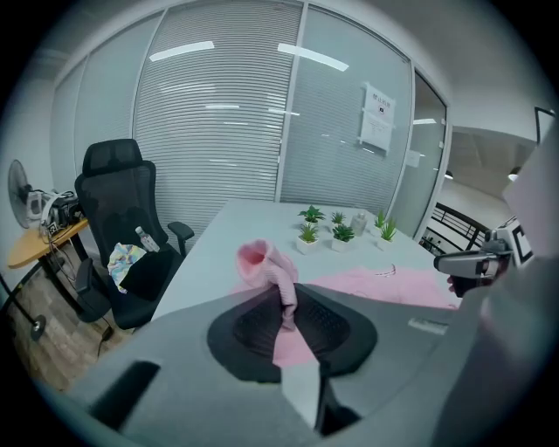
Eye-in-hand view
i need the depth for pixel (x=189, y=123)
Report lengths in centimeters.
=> Around 58.6cm
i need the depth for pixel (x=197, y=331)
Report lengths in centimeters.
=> Around 4.0cm
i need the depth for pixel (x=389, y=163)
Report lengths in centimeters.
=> Around 90.6cm
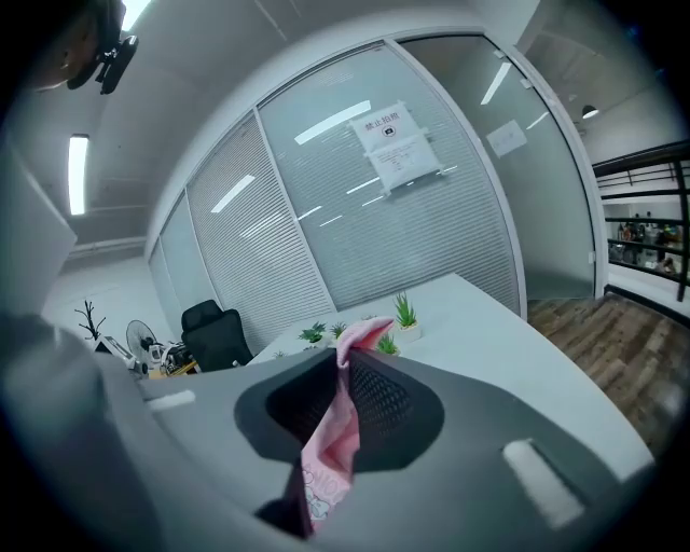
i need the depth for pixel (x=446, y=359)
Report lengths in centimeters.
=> Around 28.7cm
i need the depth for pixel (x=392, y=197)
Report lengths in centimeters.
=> Around 79.0cm
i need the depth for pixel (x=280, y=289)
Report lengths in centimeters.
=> Around 107.2cm
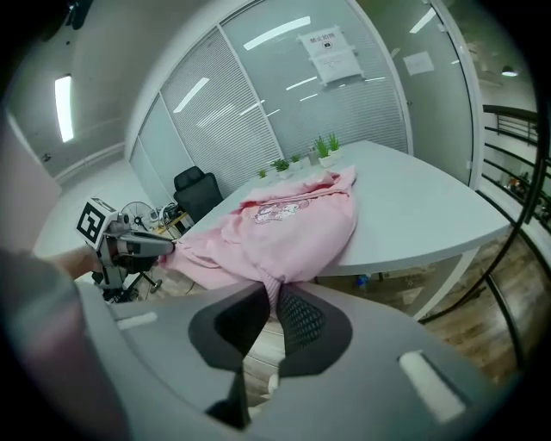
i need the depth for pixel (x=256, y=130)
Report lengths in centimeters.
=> Around 105.1cm
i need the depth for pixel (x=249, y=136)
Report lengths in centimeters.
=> Around 110.1cm
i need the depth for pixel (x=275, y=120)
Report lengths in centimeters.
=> Around 96.4cm
